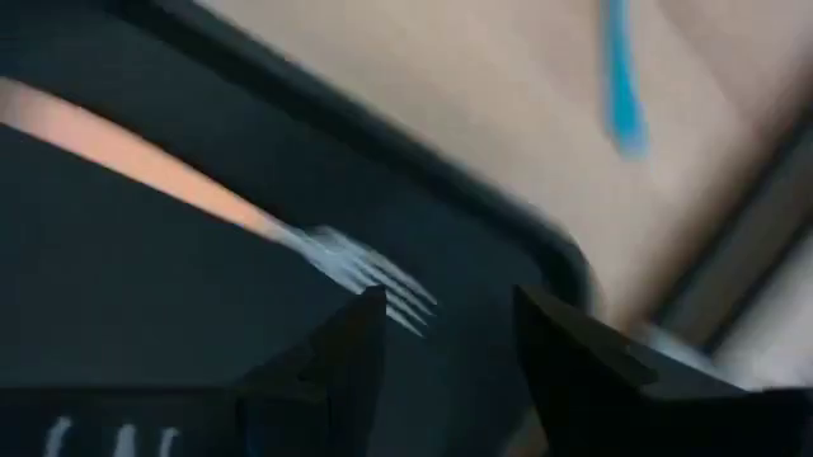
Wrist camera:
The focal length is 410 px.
Q: how far r the fingers from the fork near (x=34, y=112)
Tell me briefly.
A: Close to 7.5 in.
